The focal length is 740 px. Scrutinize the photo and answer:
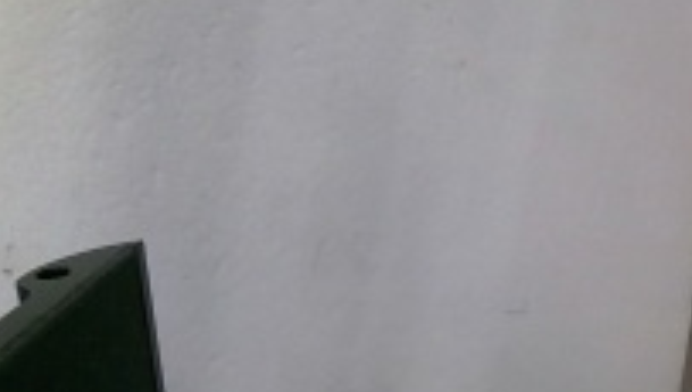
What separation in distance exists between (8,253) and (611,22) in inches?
7.97

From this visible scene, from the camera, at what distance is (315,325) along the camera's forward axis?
9.47 inches

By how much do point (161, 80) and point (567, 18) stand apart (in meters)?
0.13

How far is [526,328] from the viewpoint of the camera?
0.24 meters

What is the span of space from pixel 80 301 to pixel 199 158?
0.511 feet

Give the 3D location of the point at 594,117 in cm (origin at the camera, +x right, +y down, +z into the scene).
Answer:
(8.1, -2.6, 23.5)

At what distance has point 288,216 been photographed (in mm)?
239

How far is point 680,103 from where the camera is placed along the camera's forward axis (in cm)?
23.5

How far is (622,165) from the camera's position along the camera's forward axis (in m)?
0.24

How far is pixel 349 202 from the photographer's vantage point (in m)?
0.24

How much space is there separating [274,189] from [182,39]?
5.3 centimetres

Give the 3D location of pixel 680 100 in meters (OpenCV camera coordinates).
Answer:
(0.110, -0.032, 0.235)

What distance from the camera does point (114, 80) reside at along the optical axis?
238 mm

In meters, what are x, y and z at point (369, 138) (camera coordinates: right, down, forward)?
(0.008, -0.018, 0.237)

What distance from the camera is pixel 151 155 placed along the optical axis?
0.783ft

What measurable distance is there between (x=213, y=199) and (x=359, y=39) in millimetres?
68

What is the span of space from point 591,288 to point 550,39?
0.08m

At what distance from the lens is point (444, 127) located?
0.24 meters
